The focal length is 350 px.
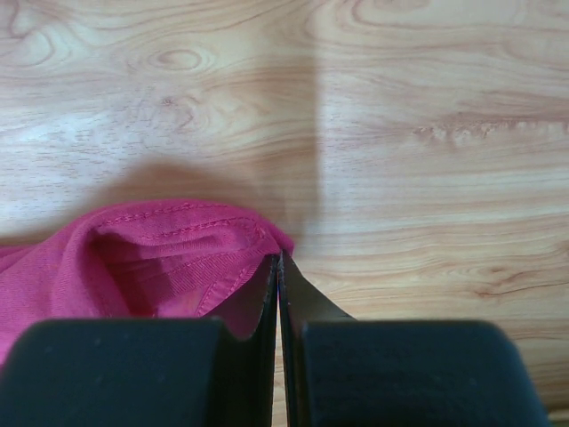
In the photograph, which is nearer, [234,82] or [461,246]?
[234,82]

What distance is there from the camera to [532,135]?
0.431 feet

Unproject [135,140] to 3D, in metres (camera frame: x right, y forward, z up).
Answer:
(-0.052, 0.122, 0.026)

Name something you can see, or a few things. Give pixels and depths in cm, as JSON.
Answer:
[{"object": "cloth", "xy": [152, 258], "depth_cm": 14.3}]

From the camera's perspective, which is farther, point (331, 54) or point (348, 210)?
point (348, 210)

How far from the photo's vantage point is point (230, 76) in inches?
4.49

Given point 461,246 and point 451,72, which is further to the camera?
point 461,246

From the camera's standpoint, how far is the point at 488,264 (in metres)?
0.162

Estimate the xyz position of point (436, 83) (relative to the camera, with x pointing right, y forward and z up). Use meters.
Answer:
(0.054, 0.120, 0.045)

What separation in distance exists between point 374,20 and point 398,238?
0.087m

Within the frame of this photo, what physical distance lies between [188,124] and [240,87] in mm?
23

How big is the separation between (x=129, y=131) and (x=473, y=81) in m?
0.123

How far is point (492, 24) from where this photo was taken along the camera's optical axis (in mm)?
112

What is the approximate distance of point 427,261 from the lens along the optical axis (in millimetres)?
158

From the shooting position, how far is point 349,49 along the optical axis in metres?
0.113

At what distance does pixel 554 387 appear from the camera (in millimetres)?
215

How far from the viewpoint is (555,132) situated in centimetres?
13.1

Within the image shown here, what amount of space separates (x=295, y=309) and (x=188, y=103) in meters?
0.078
